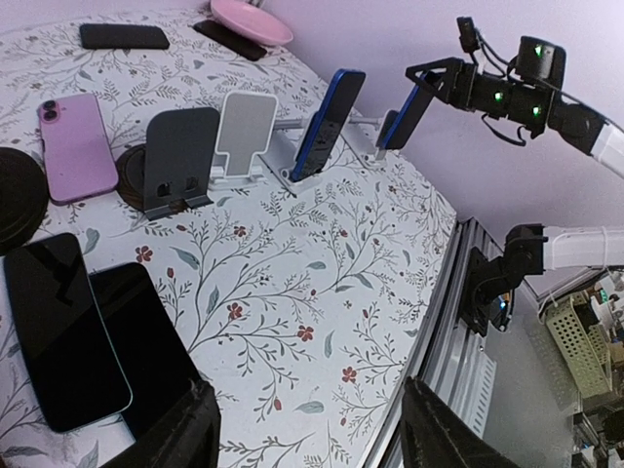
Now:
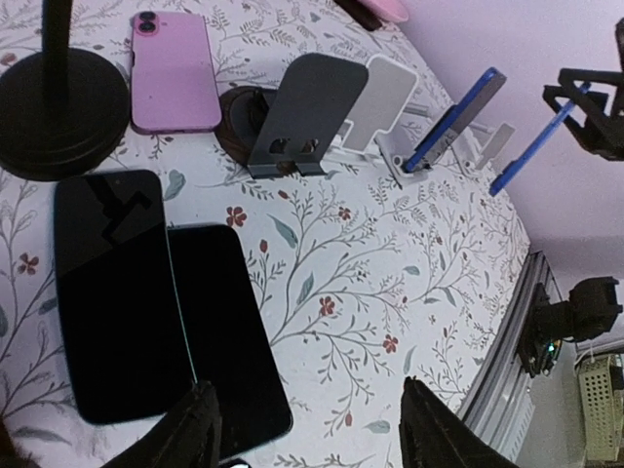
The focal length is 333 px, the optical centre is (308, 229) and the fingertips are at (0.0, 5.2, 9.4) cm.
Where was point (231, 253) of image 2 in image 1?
[142, 283]
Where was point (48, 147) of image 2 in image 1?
out of view
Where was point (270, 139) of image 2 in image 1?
[155, 186]
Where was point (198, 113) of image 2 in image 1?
[100, 179]
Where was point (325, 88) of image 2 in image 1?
[184, 135]
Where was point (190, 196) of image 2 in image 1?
[105, 246]
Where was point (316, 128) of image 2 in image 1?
[191, 167]
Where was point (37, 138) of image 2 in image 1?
out of view
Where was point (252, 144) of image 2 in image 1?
[143, 194]
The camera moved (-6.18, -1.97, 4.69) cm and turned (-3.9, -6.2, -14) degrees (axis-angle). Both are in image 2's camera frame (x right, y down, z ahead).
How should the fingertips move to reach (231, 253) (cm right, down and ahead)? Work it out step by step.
In image 1: (142, 283)
Lens distortion: too large to triangulate
Estimated depth ≈ 21.4 cm
Right of the camera ≈ -5.1 cm
Down from the camera ≈ 1.5 cm
Offset = (right, down, depth) - fingertips = (-5.1, 1.5, 21.4) - (0.0, 5.2, 9.4) = (-5.1, -3.7, 12.0) cm
Between the fingers? no
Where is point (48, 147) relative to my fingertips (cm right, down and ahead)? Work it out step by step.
In image 1: out of view, so can't triangulate
Estimated depth ≈ 15.8 cm
Right of the camera ≈ -16.1 cm
Down from the camera ≈ -5.1 cm
Offset = (right, down, depth) - fingertips = (-16.1, -5.1, 15.8) - (0.0, 5.2, 9.4) = (-16.1, -10.3, 6.4) cm
Between the fingers? no
